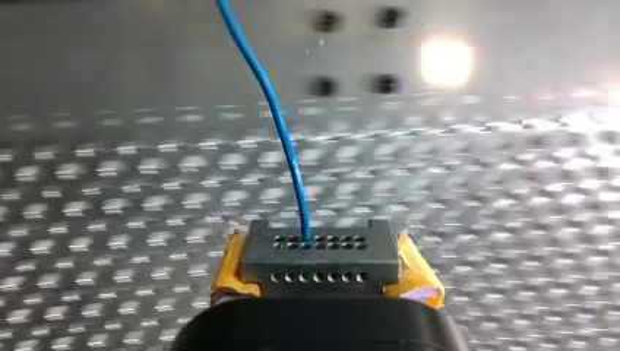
From the camera's viewpoint, the closer of the surface at (565, 43) and the surface at (493, 269) is the surface at (565, 43).
The surface at (566, 101) lies at roughly 23cm from the camera.
The distance between the camera and the surface at (18, 288) comes out to 24cm.
The camera sees the surface at (304, 274) at a depth of 11cm.
The distance between the lens and the surface at (377, 116) is 22cm.
A straight line from the surface at (377, 116) to the surface at (566, 101) would be 10cm long.
Measured from the camera, the surface at (455, 27) is 21cm away.
In the real scene, the surface at (304, 274) and the surface at (18, 288) are separated by 21cm, point to point.
